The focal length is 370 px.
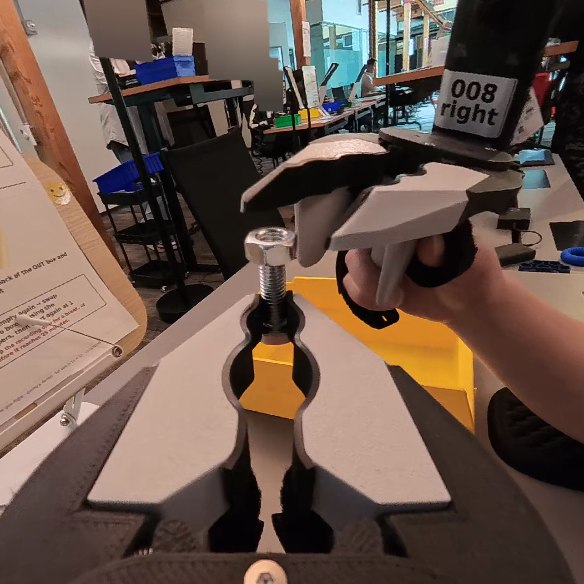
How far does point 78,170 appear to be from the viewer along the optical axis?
2.74 metres

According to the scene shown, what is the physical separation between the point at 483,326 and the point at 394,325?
11.08 inches

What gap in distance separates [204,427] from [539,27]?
0.745 ft

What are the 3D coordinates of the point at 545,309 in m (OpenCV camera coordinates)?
(0.187, 0.016, 0.280)

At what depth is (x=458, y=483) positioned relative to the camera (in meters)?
0.07

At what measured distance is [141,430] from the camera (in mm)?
74

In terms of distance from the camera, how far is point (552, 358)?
27.7 cm

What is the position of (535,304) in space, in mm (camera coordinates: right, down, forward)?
(178, 12, 277)

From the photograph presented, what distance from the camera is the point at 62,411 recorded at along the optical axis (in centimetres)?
48.8

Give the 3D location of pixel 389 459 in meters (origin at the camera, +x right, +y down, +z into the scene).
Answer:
(0.019, 0.033, 0.069)

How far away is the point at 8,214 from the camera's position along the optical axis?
1.140ft

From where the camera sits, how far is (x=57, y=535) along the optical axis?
0.05 m

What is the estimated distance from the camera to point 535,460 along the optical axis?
1.132 ft

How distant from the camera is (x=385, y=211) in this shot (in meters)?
0.13
